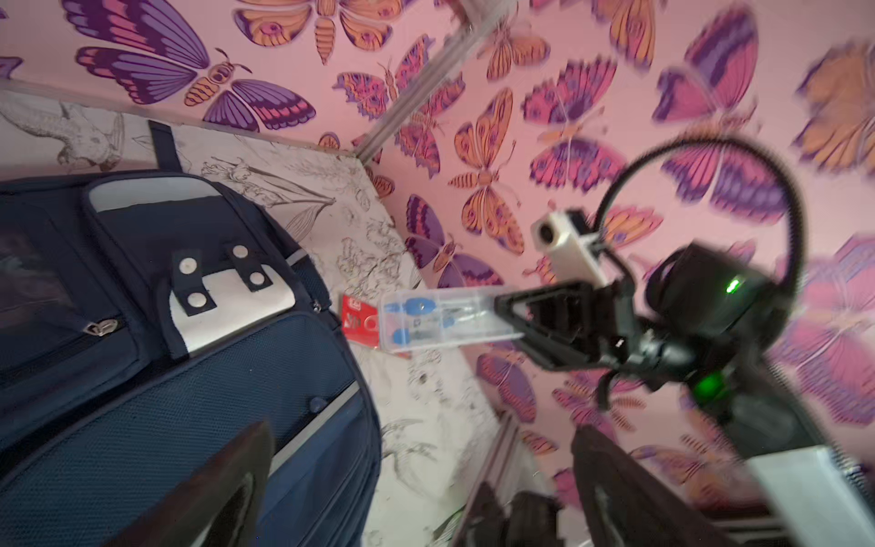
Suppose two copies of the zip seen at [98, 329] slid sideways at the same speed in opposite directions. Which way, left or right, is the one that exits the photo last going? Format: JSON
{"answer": "right"}
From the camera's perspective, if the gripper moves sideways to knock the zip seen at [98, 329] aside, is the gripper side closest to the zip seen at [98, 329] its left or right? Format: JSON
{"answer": "left"}
